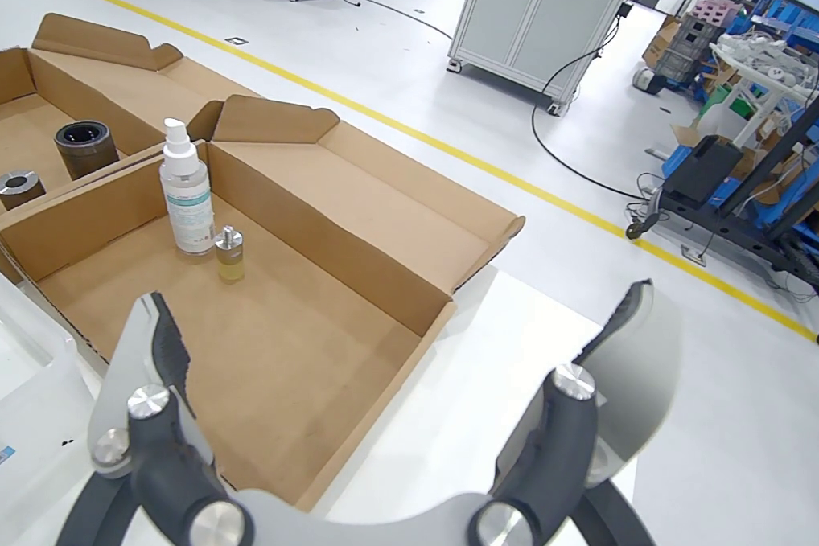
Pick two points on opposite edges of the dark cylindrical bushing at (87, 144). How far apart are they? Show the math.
True size ~ 4.9 cm
Endpoints: (62, 156), (110, 135)
Size in the image = sqrt((110 - 62)**2 + (156 - 135)**2) = 52 px
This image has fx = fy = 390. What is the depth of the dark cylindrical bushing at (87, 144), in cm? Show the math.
Depth = focal length * true size / size in the image = 390 * 4.9 / 52 = 36.8 cm
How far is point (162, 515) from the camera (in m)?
0.065
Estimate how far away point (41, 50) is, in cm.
49.7
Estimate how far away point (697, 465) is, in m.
1.007
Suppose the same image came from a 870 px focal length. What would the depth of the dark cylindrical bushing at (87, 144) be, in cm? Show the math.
Depth = focal length * true size / size in the image = 870 * 4.9 / 52 = 82.0 cm
